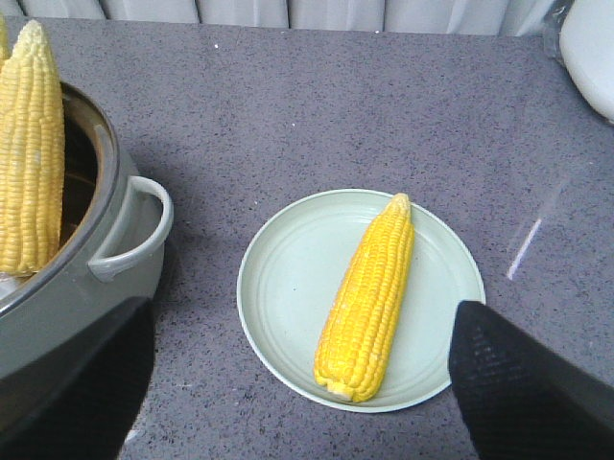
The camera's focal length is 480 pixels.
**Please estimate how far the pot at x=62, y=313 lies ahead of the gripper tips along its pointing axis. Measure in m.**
About 0.144 metres along the axis.

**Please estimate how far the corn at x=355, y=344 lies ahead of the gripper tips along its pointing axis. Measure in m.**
About 0.174 metres along the axis.

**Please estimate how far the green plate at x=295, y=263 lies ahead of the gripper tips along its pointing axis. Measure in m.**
About 0.270 metres along the axis.

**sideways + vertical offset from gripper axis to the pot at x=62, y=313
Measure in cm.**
The sideways and vertical offset from the gripper's axis to the pot at x=62, y=313 is 14.6 centimetres to the left and 8.7 centimetres down.

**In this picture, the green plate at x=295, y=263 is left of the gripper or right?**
Looks like left.

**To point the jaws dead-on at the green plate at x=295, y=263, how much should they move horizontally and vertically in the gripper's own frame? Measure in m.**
It's 0.012 metres to the left and 0.118 metres down.

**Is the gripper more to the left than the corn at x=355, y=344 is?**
Yes

